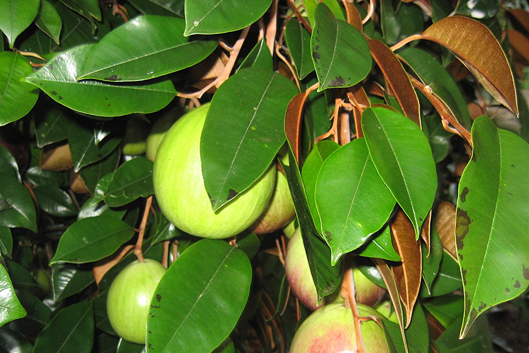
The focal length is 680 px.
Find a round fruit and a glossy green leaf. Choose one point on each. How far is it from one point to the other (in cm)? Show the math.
Round fruit: at (192, 189), depth ≈ 40.2 cm
Glossy green leaf: at (97, 90), depth ≈ 40.5 cm
Offset across the image ≈ 8.1 cm
Depth offset = 40.5 − 40.2 = 0.3 cm
Total distance = √(offset across the image² + depth offset²) = √(8.1² + 0.3²) = 8.1 cm
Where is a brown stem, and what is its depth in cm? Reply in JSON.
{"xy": [357, 323], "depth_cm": 44.2}
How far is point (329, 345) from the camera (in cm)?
46.6
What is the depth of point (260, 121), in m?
0.39
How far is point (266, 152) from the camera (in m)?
0.38
